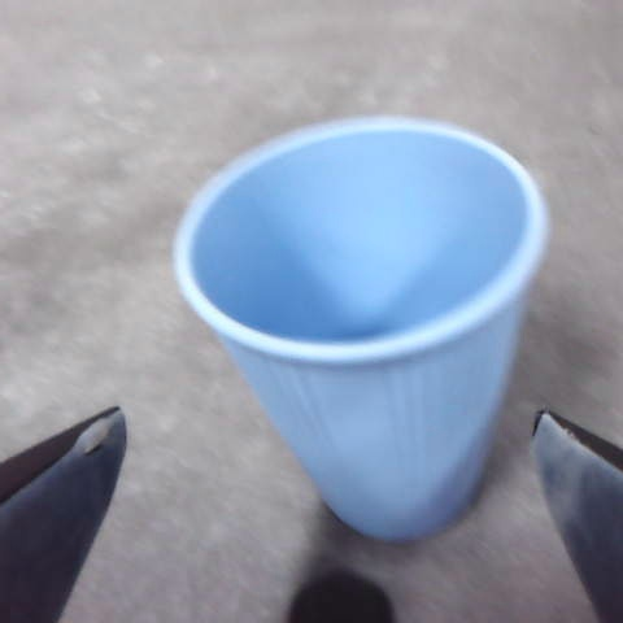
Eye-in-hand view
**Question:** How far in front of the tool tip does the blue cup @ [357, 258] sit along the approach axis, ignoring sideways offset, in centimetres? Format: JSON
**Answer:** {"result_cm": 5.9}

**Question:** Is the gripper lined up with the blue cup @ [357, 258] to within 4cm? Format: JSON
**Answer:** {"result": true}

